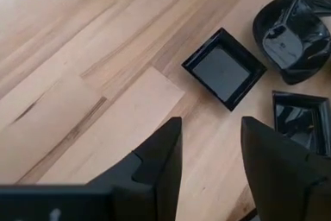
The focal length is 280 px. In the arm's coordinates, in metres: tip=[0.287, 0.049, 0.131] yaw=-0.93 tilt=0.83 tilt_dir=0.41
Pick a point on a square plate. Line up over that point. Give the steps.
Square plate: at (223, 67)
Spot straight below the gripper: (161, 177)
Error right in the picture ≈ 0.055 m
Error up in the picture ≈ 0.102 m
Picture right, in the arm's axes = (cos(yaw), sin(yaw)) = (cos(-0.93), sin(-0.93)) = (0.598, -0.802)
Picture up, in the arm's axes = (-sin(yaw), cos(yaw)) = (0.802, 0.598)
Move = error right × picture right + error up × picture up = 0.055 × (0.598, -0.802) + 0.102 × (0.802, 0.598) = (0.115, 0.017) m
New position = tip + move = (0.287, 0.049) + (0.115, 0.017) = (0.402, 0.066) m
Distance to move = √(0.115² + 0.017²) = 0.116 m
Already lined up (within 0.02 m)? 0.116 ≥ 0.02, so no
